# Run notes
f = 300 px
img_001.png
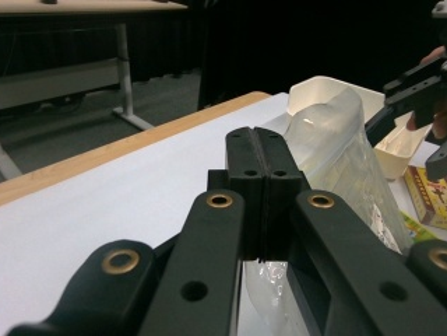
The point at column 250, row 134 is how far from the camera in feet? roughly 0.4 ft
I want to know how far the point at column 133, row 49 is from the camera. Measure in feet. roughly 7.8 ft
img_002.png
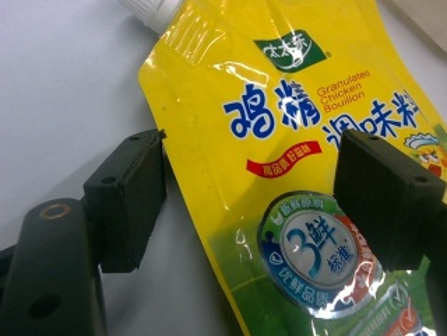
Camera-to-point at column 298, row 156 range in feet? roughly 0.4 ft
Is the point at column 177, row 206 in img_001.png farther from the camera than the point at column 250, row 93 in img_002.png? yes
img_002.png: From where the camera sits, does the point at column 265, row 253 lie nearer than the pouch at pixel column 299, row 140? yes
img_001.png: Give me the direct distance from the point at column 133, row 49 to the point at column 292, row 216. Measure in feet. roughly 8.5 ft
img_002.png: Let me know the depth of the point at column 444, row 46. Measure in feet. roughly 0.6 ft
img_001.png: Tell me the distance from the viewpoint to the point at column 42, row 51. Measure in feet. roughly 6.0 ft
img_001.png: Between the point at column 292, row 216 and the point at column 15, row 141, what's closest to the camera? the point at column 292, row 216
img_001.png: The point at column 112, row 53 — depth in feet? roughly 7.0 ft
